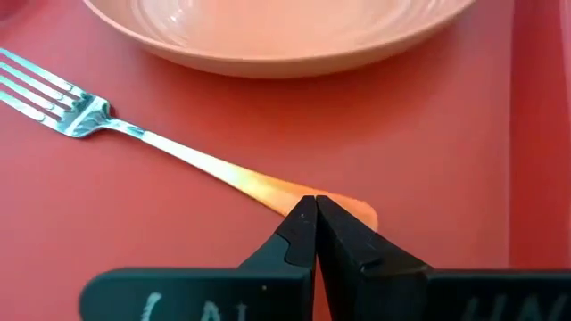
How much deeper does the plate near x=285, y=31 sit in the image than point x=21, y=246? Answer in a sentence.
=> The plate near x=285, y=31 is farther by 42mm.
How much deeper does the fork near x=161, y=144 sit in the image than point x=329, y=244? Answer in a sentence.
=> The fork near x=161, y=144 is farther by 71mm.
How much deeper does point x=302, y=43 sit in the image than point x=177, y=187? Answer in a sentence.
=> Point x=302, y=43 is farther by 25mm.
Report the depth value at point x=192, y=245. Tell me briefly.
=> Looks like 130mm.
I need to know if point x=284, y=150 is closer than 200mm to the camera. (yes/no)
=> yes
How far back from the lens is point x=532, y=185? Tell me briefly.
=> Roughly 113mm.
